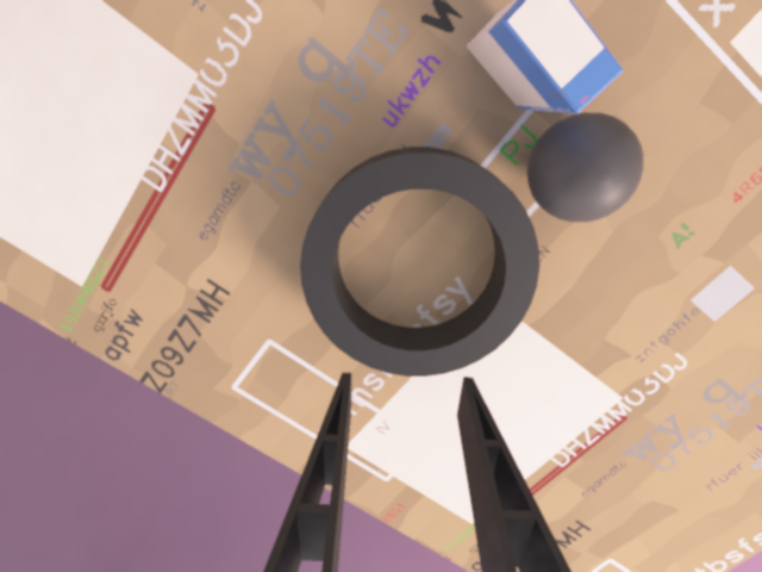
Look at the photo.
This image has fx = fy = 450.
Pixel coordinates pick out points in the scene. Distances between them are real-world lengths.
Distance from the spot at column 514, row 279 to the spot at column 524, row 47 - 98 mm
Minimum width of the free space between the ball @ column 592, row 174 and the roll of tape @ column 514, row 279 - 5 mm
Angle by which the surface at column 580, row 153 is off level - 35°
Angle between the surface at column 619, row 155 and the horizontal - 24°
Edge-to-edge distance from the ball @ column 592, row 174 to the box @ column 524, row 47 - 10 mm
